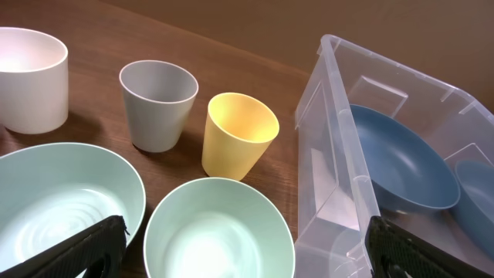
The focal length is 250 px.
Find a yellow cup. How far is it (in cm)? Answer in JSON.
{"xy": [242, 126], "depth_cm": 30.2}
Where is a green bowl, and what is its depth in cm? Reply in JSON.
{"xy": [218, 235], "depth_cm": 24.3}
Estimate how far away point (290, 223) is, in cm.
28.1
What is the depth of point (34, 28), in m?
0.389
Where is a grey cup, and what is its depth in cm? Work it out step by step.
Location: (160, 87)
Opposite edges: (154, 60), (170, 147)
Size in the image = sqrt((170 - 154)^2 + (147 - 60)^2) = 88 px
Physical size: about 10.0 cm
Depth = focal length * physical size / size in the image = 250 * 10.0 / 88 = 28.4 cm
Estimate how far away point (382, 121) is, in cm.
42.3
